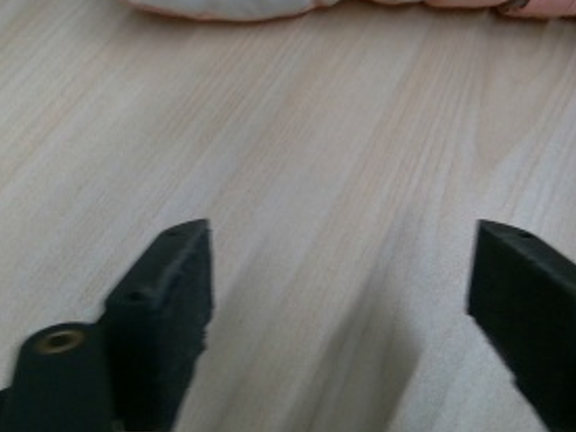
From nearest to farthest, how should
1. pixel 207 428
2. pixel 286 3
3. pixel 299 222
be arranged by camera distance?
pixel 207 428, pixel 299 222, pixel 286 3

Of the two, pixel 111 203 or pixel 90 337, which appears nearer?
pixel 90 337

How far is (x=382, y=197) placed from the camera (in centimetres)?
13.4

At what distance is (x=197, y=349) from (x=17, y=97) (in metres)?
0.099

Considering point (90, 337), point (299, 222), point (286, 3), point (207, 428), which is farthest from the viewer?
point (286, 3)

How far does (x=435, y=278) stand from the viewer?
12.5 centimetres

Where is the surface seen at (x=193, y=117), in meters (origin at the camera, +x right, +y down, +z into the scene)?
(-0.029, -0.030, 0.138)

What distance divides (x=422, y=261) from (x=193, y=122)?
0.079m

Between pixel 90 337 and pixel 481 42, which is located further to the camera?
pixel 481 42

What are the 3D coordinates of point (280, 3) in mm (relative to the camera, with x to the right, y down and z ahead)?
(-2, -70, 149)

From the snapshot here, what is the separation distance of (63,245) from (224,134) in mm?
54

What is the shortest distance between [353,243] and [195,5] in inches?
3.44

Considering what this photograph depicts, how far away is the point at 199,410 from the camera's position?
4.21 inches

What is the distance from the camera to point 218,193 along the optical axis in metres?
0.129

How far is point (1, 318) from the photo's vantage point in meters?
0.111

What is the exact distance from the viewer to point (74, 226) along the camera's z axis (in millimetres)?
122

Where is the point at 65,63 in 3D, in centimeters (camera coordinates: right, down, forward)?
(-6.9, -4.7, 14.1)

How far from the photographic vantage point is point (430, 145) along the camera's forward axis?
14.3cm

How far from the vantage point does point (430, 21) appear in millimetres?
164

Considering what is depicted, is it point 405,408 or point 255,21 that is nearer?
point 405,408

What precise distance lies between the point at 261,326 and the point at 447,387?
0.165 ft

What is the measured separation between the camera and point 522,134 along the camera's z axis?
0.488ft
